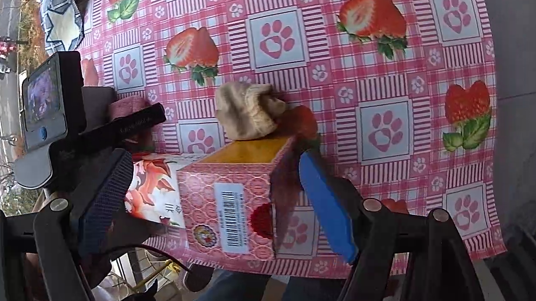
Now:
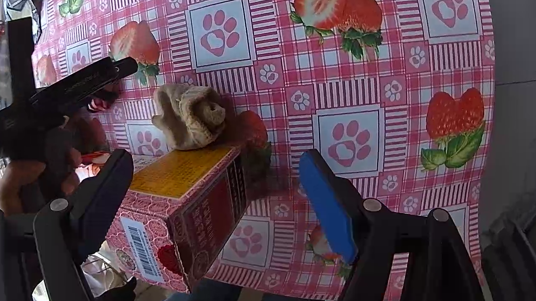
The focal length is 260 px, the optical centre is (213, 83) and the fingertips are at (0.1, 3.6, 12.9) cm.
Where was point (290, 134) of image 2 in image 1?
[337, 124]
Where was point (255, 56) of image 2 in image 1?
[308, 58]
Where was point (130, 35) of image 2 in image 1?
[188, 40]
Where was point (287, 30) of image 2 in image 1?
[334, 36]
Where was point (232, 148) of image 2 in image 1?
[289, 138]
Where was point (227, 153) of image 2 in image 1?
[285, 142]
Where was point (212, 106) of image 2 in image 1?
[274, 99]
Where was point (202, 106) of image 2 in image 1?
[266, 99]
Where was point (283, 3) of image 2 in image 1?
[330, 15]
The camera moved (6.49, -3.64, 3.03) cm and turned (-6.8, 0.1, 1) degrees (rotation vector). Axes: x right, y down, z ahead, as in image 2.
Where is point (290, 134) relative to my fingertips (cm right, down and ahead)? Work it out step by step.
Same point in image 1: (337, 124)
Lens distortion: too large to triangulate
Estimated depth: about 24.4 cm
Right of the camera: about 7.5 cm
Down from the camera: about 5.0 cm
Offset = (right, down, depth) - fingertips = (7.5, 5.0, 24.4) - (0.1, 3.6, 12.9) = (7.4, 1.4, 11.5) cm
Is that point where the fingertips would close? no
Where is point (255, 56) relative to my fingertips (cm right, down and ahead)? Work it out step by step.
Same point in image 1: (308, 58)
Lens distortion: too large to triangulate
Estimated depth: about 24.2 cm
Right of the camera = (x - centre x) * depth / focal length = (255 - 213) * 24.2 / 260 = 3.9 cm
Down from the camera = (y - centre y) * depth / focal length = (56 - 83) * 24.2 / 260 = -2.5 cm
Offset = (right, down, depth) - fingertips = (3.9, -2.5, 24.2) - (0.1, 3.6, 12.9) = (3.8, -6.1, 11.3) cm
Is that point where the fingertips would close? no
